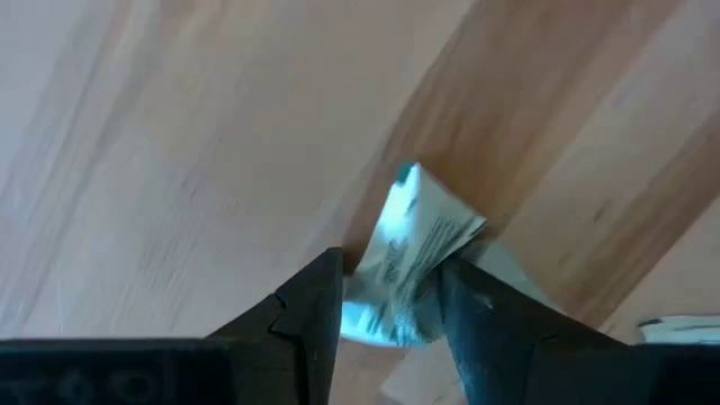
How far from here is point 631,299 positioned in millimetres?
104

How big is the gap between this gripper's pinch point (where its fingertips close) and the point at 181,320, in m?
0.068

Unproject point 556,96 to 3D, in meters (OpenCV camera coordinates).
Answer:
(0.049, -0.028, 0.092)

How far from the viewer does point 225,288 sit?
10.8 centimetres

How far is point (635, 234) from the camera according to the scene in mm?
100

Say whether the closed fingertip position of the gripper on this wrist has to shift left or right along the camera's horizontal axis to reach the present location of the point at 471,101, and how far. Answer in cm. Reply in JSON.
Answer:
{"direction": "right", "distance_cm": 1.8}

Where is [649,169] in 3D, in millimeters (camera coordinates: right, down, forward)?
(76, -10, 95)

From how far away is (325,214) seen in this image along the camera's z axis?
0.102 meters

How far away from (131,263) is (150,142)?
0.123ft

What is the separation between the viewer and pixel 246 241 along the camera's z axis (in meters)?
0.105

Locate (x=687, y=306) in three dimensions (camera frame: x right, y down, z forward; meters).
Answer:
(0.093, 0.029, 0.104)

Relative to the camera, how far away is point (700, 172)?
95mm

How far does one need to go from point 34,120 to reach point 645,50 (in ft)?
0.529

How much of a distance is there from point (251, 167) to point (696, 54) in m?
0.116

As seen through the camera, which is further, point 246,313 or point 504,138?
point 504,138

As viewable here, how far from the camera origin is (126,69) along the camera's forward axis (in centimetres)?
9.5

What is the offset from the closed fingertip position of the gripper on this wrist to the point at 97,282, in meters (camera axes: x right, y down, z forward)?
(-0.091, 0.004, 0.000)

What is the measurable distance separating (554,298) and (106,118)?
135 mm

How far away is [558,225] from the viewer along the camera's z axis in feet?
0.327

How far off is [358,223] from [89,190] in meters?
0.078

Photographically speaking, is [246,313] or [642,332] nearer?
[246,313]

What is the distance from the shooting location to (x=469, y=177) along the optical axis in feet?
0.321

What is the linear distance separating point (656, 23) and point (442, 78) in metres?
0.053

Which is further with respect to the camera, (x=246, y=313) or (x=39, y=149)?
(x=39, y=149)

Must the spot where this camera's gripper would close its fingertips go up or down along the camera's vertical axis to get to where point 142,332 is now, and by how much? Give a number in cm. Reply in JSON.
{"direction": "down", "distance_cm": 2.0}
